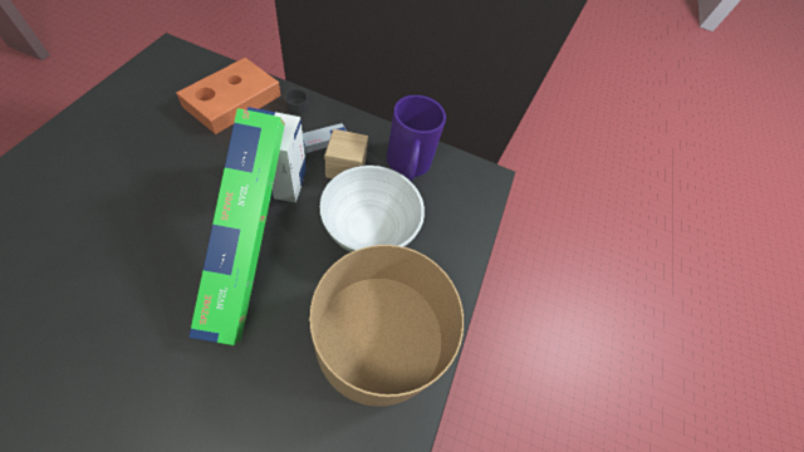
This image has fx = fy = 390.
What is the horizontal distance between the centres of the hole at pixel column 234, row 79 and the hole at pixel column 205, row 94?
4.8 centimeters

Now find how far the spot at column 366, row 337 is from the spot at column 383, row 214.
16.1 centimeters

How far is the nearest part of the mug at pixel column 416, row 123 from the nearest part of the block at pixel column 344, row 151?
3.0 centimeters

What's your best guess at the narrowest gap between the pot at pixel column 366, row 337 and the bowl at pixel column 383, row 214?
0.8 centimeters

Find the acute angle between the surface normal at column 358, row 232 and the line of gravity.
2°

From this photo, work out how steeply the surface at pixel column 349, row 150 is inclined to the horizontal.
0°

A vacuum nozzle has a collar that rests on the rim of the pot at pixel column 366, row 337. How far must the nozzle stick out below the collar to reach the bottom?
8.3 centimeters

